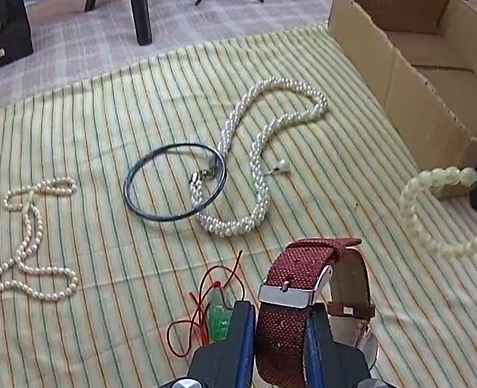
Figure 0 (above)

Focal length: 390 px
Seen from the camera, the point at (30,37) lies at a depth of 14.6 inches.
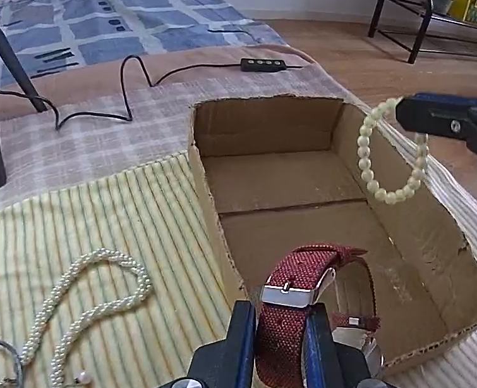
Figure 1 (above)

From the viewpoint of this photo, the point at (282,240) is 12.4 inches away.
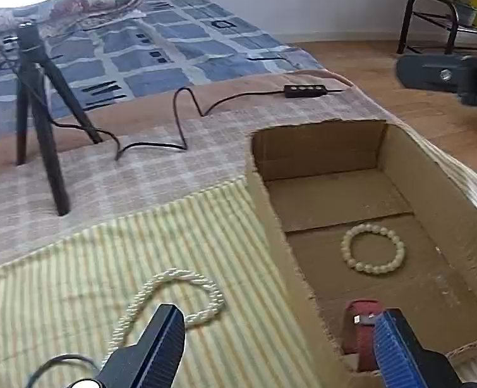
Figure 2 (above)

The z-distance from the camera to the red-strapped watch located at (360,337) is 8.2 inches.
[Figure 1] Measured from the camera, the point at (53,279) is 10.5 inches away.
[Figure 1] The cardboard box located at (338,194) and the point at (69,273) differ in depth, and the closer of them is the point at (69,273).
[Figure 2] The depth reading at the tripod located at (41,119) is 14.4 inches.
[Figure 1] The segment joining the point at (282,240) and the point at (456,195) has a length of 9.0 inches.
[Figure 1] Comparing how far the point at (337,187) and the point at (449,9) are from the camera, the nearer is the point at (337,187).
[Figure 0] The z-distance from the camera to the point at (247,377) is 3.3 inches.
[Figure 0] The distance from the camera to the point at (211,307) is 8.1 inches.
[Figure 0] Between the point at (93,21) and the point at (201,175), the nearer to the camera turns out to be the point at (201,175).
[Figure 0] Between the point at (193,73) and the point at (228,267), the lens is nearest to the point at (228,267).
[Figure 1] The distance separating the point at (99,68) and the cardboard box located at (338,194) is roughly 15.1 inches.
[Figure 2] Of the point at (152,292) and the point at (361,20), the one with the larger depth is the point at (361,20).
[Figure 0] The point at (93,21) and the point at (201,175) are 11.7 inches apart.
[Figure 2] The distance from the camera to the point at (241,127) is 20.2 inches.
